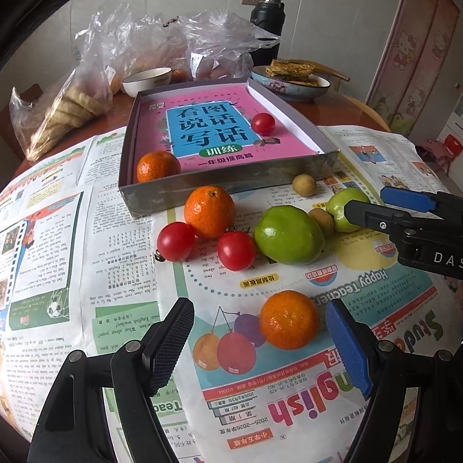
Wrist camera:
If I'm looking through this camera, how far away is the tangerine at (289, 314)?
[1] 9 inches
[2] 1 inch
[3] 5 inches
[4] 3 inches
3
narrower than 0.6 inches, the tangerine at (289, 314)?
[1] No
[2] Yes
1
is the cherry tomato at (235, 248) thinner than 0.6 inches across
[1] Yes
[2] No
2
Of the white bowl at (148, 79) and the cherry tomato at (235, 248), which lies nearer to the camera?
[1] the cherry tomato
[2] the white bowl
1
